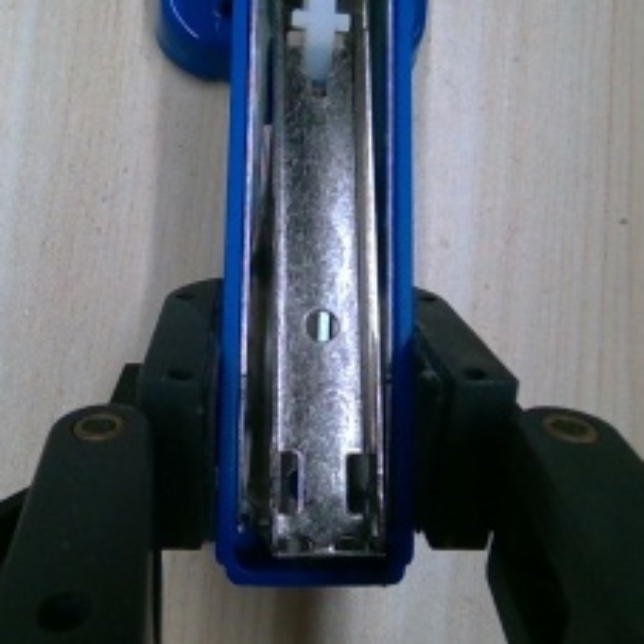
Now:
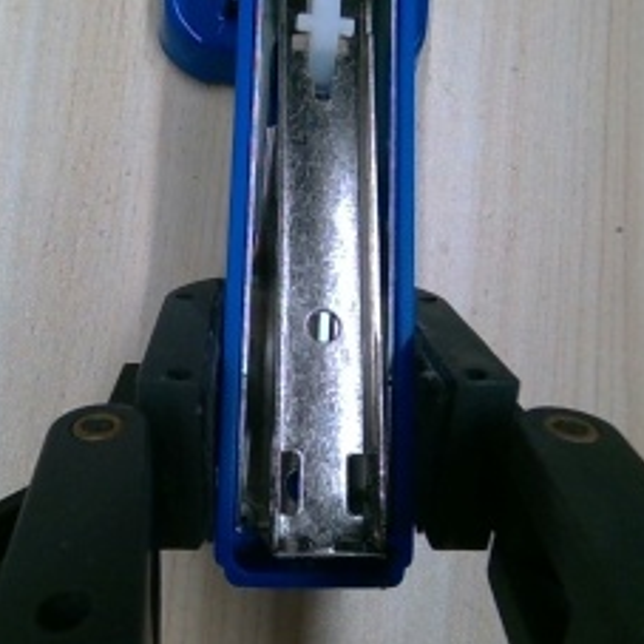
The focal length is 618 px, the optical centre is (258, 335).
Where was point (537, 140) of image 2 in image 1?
[539, 131]
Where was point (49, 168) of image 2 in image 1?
[47, 166]
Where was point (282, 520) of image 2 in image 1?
[281, 520]
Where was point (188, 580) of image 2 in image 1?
[189, 579]
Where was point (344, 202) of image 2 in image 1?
[341, 200]
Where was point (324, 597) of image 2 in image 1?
[325, 593]
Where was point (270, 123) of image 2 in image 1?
[267, 121]
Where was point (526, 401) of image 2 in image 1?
[526, 399]
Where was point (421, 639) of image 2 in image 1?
[421, 635]
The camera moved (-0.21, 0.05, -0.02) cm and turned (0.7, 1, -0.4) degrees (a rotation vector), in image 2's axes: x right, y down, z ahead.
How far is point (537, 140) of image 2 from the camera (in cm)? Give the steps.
Match in image 1: (539, 131)
Lens distortion: small
Without the rotation = (539, 131) rotated by (-0.7, -1, 0.4) degrees = (526, 143)
Disparity in x = 526 - 537 = -11 px
Pixels from centre = 526 - 258 = 268 px
Depth = (focal length * move right - pixels from centre * move ahead) / disparity = (618 * (-0.21) - 268 * (-0.02)) / (-11) = (-129.78 - (-5.36)) / (-11) = -124.42 / (-11) = 11.3 cm
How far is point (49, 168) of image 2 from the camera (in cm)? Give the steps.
Match in image 1: (47, 166)
Lens distortion: small
Without the rotation = (47, 166) rotated by (-0.7, -1, 0.4) degrees = (37, 172)
Disparity in x = 37 - 49 = -12 px
Pixels from centre = 37 - 258 = -221 px
Depth = (focal length * move right - pixels from centre * move ahead) / disparity = (618 * (-0.21) - (-221) * (-0.02)) / (-12) = (-129.78 - 4.42) / (-12) = -134.2 / (-12) = 11.2 cm
